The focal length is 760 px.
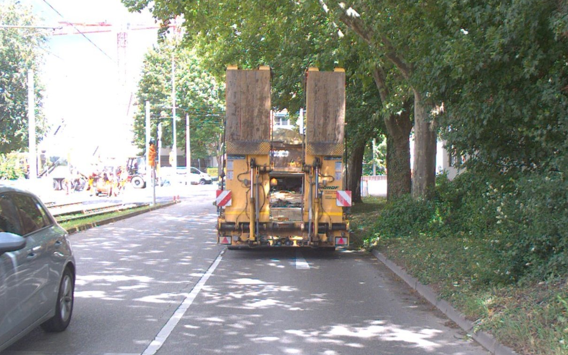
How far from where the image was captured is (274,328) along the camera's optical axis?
777cm

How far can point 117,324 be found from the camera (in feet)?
25.8

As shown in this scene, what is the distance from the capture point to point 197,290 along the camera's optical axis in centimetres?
1034

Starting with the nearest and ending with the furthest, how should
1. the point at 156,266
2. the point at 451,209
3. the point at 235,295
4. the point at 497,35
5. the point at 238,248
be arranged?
the point at 497,35
the point at 235,295
the point at 156,266
the point at 238,248
the point at 451,209

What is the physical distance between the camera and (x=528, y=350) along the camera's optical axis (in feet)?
19.6

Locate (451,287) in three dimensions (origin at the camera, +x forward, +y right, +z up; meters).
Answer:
(9.37, 2.09, -1.30)

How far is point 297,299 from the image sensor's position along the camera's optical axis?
9607 mm

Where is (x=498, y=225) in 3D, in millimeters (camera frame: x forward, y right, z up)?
(8783, 2504, -530)

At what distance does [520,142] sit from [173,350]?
5.83 meters

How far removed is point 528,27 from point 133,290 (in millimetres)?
5885

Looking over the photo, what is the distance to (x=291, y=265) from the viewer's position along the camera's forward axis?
13435mm

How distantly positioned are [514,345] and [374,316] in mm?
2319

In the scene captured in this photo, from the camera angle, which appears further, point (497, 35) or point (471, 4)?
point (471, 4)

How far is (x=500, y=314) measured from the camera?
6928mm

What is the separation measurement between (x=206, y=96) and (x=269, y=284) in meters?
63.9

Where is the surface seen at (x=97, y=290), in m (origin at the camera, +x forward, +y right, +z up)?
(10.08, -2.47, -1.43)

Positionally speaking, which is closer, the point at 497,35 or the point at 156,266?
the point at 497,35

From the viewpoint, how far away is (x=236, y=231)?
14093mm

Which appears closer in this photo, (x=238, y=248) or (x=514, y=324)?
(x=514, y=324)

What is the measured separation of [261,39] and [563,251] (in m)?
27.0

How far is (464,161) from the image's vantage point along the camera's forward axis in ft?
34.3

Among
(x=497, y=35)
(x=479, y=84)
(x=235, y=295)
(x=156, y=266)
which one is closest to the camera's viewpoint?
(x=497, y=35)

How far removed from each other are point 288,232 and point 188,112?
2577 inches
